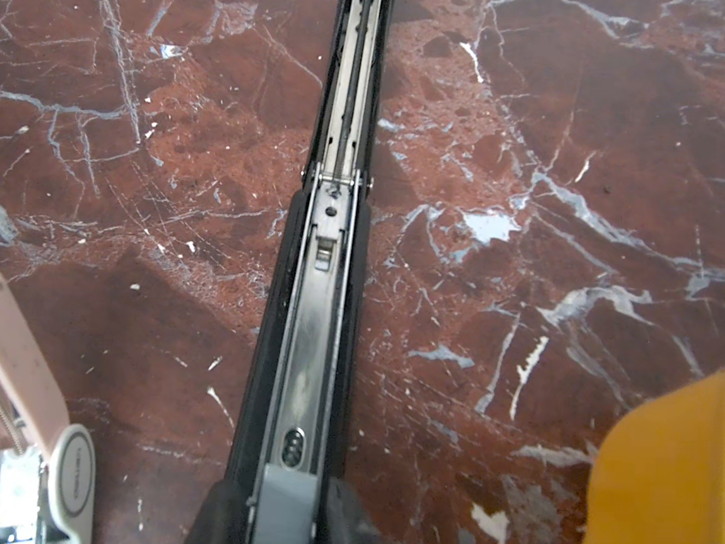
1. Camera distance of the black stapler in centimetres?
15.9
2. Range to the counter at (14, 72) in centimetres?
18.0
